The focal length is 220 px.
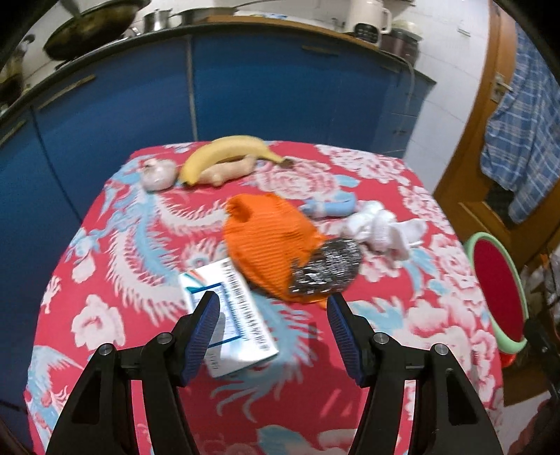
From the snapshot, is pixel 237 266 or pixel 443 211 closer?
pixel 237 266

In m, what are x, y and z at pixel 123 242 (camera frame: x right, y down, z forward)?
(-0.175, 0.003, 0.205)

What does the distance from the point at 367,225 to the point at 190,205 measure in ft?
0.67

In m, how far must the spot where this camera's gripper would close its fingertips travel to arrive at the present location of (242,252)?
0.04

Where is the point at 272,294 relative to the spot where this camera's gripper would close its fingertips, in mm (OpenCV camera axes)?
(-2, 12, 51)

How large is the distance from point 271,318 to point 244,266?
5.0 centimetres

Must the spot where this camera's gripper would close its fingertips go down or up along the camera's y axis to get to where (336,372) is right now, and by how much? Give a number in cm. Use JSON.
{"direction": "down", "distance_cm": 6.9}

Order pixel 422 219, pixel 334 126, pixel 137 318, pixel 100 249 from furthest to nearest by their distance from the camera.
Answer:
pixel 334 126 → pixel 422 219 → pixel 100 249 → pixel 137 318

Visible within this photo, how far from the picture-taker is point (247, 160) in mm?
288

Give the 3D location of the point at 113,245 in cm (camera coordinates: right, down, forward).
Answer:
(-18.8, 0.7, 20.1)

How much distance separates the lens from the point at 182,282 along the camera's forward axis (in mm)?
161

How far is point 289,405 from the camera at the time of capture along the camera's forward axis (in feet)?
0.40

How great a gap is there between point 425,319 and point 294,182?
9.21 inches

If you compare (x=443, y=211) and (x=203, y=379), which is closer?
(x=203, y=379)

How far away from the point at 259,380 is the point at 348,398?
0.231 ft

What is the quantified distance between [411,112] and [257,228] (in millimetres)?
1245

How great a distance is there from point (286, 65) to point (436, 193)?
3.792ft

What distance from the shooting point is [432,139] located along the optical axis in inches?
36.61

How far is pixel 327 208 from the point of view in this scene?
233mm

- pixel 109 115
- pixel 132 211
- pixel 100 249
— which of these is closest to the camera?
pixel 100 249

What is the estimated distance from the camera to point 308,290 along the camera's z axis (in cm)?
15.8

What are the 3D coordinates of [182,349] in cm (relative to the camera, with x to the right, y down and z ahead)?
(-3.5, 4.2, 7.0)

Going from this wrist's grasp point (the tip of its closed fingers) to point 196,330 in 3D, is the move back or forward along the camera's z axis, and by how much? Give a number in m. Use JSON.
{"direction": "back", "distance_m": 0.048}

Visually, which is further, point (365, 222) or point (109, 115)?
point (109, 115)

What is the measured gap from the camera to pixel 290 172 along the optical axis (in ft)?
0.99

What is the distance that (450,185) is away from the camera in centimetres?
93.3

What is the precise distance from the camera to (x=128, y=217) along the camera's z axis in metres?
0.23
